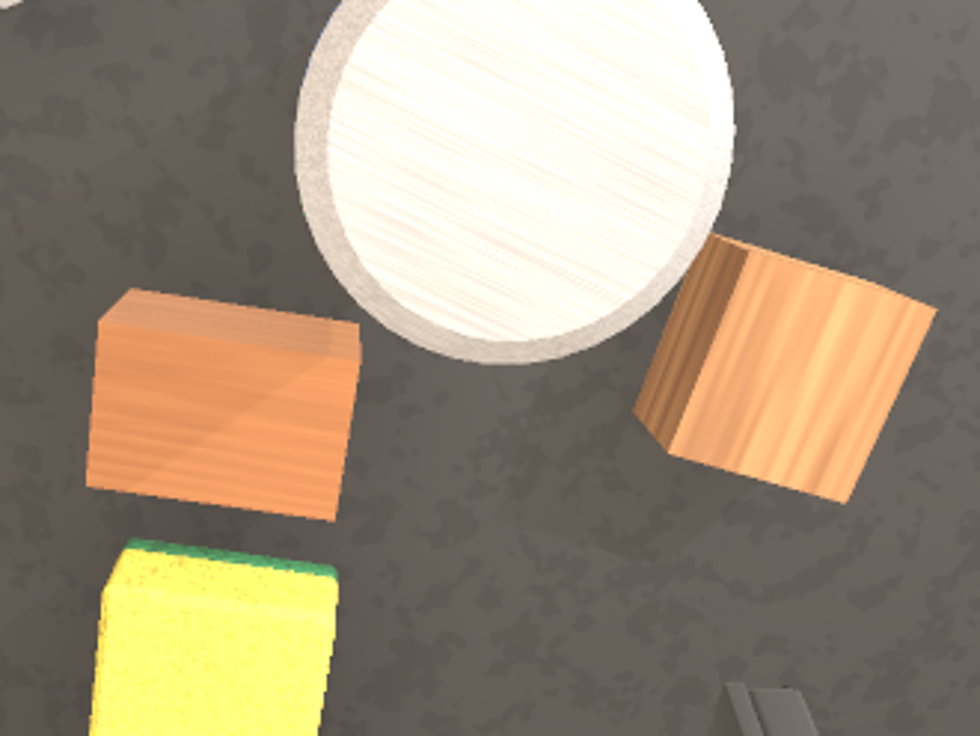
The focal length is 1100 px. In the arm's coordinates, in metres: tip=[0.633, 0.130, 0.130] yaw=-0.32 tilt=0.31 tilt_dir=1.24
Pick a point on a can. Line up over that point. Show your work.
Can: at (515, 135)
Going straight down, the gripper lands at: (351, 375)
Offset right in the image ≈ 0.020 m
Offset up in the image ≈ 0.055 m
Image right, in the arm's axes = (cos(yaw), sin(yaw)) = (cos(-0.32), sin(-0.32)) = (0.949, -0.315)
Image up, in the arm's axes = (-sin(yaw), cos(yaw)) = (0.315, 0.949)
Move = offset right × image right + offset up × image up = 0.020 × (0.949, -0.315) + 0.055 × (0.315, 0.949) = (0.036, 0.046) m
Target = tip + move = (0.633, 0.130) + (0.036, 0.046) = (0.669, 0.176) m
Distance to move = √(0.036² + 0.046²) = 0.058 m
Lined up already (within 0.02 m)? 0.058 ≥ 0.02, so no
